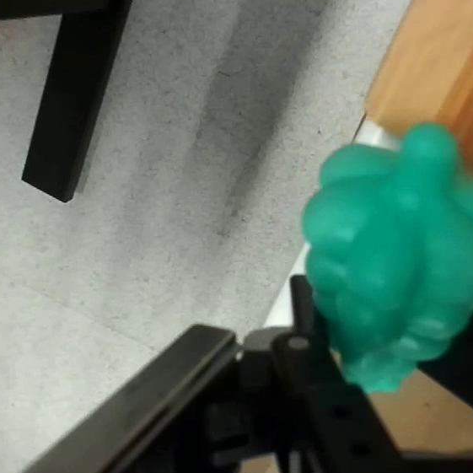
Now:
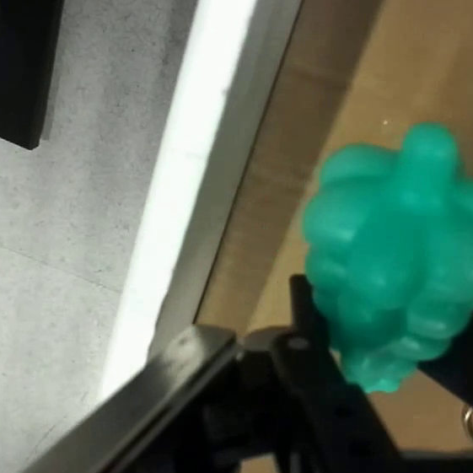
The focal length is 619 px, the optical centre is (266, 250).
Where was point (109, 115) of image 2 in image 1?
[141, 176]
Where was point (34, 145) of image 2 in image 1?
[68, 197]
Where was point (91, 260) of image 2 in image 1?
[109, 306]
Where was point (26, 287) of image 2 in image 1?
[44, 325]
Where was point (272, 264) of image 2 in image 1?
hidden
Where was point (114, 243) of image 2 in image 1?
[133, 292]
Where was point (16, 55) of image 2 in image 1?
[62, 117]
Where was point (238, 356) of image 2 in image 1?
on the gripper
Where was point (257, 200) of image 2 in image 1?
hidden
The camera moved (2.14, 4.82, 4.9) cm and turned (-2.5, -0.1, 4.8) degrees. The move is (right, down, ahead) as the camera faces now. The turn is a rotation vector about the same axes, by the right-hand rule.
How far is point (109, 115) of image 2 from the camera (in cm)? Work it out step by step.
Same point in image 1: (141, 176)
Lens distortion: small
Corrected for the turn = (141, 176) rotated by (2.5, 0.1, -4.8) degrees = (134, 159)
Disparity in y = 159 − 115 = 44 px
Pixels from centre = 159 − 250 = -91 px
Depth = (focal length × move down − pixels from centre × move ahead) ÷ disparity = (619 × 4.82 − (-91) × 4.9) ÷ 44 = (2983.58 − (-445.9)) ÷ 44 = 3429.48 ÷ 44 = 77.9 cm
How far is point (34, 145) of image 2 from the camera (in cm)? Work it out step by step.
Same point in image 1: (68, 197)
Lens distortion: small
Corrected for the turn = (68, 197) rotated by (2.5, 0.1, -4.8) degrees = (63, 187)
Disparity in y = 187 − 145 = 42 px
Pixels from centre = 187 − 250 = -63 px
Depth = (focal length × move down − pixels from centre × move ahead) ÷ disparity = (619 × 4.82 − (-63) × 4.9) ÷ 42 = (2983.58 − (-308.7)) ÷ 42 = 3292.28 ÷ 42 = 78.4 cm
